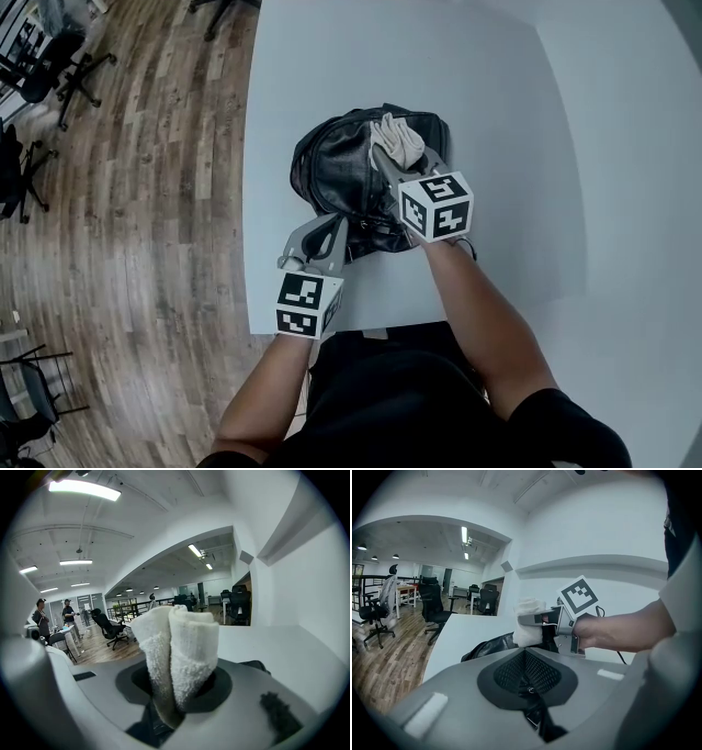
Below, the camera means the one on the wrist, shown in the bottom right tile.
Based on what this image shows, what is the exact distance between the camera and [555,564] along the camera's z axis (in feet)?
3.02

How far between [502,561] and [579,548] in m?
1.55

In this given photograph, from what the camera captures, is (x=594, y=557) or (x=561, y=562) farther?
(x=561, y=562)

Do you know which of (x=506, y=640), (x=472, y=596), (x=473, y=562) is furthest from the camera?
(x=473, y=562)

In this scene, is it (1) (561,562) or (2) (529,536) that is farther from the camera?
(2) (529,536)

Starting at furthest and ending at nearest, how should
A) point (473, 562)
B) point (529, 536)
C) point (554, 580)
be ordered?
point (473, 562)
point (529, 536)
point (554, 580)

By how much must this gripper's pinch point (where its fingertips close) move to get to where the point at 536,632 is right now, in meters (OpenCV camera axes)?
(0.021, 0.008, 0.103)

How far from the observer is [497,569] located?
2.71m

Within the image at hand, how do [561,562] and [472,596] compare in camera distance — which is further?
[472,596]

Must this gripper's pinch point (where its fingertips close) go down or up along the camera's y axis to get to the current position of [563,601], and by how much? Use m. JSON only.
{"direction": "up", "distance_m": 0.067}

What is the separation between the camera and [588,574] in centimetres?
66.5

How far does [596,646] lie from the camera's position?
13.1 centimetres

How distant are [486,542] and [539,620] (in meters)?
3.93

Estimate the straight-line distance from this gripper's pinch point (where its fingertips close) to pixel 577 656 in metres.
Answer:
0.12

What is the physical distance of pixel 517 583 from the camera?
1610mm

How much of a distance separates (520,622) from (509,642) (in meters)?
0.16

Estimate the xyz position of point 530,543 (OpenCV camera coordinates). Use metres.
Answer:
(0.084, -1.129, 1.208)

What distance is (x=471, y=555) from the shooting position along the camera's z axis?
431.1cm

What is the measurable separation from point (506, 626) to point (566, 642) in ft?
1.83

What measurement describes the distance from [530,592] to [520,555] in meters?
0.80

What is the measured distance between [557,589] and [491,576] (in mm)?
3099

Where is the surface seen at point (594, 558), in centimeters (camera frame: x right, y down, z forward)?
(60.9, -44.1, 53.3)

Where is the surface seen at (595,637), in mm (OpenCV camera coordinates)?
(135, 57, 127)

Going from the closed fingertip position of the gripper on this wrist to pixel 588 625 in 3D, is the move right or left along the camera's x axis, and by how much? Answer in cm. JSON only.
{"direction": "right", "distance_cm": 10.9}

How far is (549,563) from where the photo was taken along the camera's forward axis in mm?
918

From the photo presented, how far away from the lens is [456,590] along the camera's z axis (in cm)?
453.5

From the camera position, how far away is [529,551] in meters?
1.20
